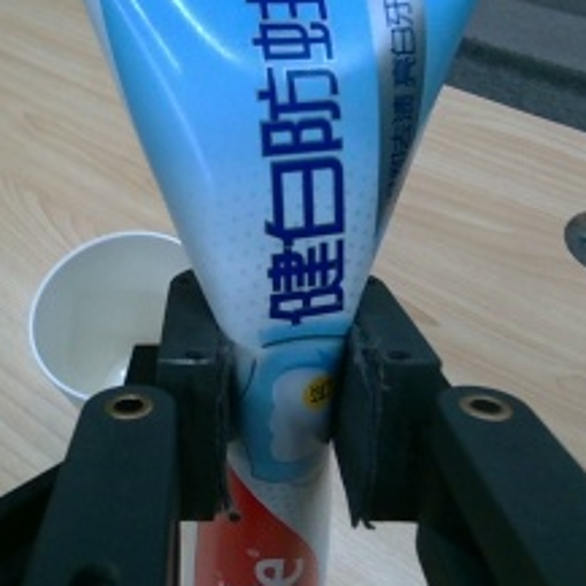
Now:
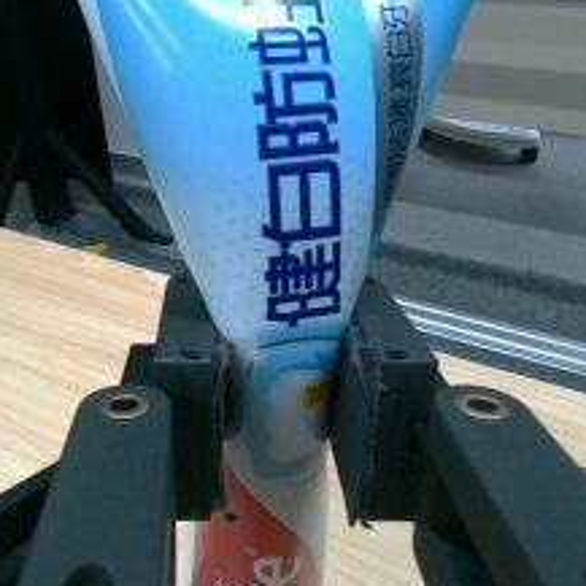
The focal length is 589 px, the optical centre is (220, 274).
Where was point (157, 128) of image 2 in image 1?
moved
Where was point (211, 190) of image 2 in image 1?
moved
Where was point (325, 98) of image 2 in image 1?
moved
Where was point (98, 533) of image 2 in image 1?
on the gripper
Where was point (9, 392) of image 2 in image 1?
[62, 106]
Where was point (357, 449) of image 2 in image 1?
on the gripper
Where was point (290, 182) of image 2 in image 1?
moved
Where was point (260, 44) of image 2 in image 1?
moved
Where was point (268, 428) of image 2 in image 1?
moved
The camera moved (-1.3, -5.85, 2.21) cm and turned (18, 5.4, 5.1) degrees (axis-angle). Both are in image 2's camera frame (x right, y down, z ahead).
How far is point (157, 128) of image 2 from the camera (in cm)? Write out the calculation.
Same point in image 1: it moved, so can't triangulate
Depth ≈ 7.3 cm
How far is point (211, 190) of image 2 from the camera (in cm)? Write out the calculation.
Same point in image 1: it moved, so can't triangulate
Depth ≈ 7.4 cm
